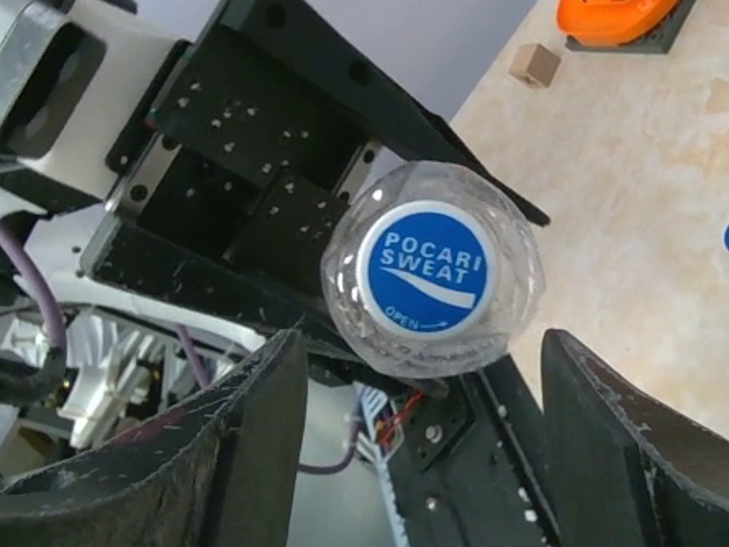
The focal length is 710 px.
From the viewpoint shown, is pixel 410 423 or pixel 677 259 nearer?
pixel 677 259

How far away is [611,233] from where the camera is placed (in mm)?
497

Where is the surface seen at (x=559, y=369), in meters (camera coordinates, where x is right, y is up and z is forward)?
(0.035, -0.017, 0.125)

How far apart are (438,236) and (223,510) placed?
0.070 meters

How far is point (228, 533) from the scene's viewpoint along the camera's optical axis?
0.093 meters

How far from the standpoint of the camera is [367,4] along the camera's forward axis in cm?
76.0

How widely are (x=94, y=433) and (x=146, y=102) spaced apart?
55.16 inches

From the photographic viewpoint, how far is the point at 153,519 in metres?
0.069

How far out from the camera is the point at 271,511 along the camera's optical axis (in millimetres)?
116

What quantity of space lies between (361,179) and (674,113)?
30.9cm

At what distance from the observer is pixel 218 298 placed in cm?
23.9

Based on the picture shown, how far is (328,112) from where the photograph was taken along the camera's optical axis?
263 millimetres

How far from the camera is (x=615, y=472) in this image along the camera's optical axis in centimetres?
8.7

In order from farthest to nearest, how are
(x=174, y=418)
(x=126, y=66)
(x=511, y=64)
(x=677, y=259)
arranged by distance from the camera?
(x=511, y=64)
(x=677, y=259)
(x=126, y=66)
(x=174, y=418)

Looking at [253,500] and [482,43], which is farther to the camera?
[482,43]

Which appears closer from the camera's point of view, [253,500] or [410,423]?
[253,500]

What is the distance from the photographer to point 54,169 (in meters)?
0.229

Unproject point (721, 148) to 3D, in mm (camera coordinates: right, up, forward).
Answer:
(234, 82, 438)

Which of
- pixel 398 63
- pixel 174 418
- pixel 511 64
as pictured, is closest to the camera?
pixel 174 418

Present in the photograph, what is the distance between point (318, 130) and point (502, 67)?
0.521 m

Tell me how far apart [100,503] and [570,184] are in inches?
21.13

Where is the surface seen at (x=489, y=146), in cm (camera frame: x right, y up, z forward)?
(12.5, 12.6, 69.3)

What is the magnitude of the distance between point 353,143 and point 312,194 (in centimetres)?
2.7
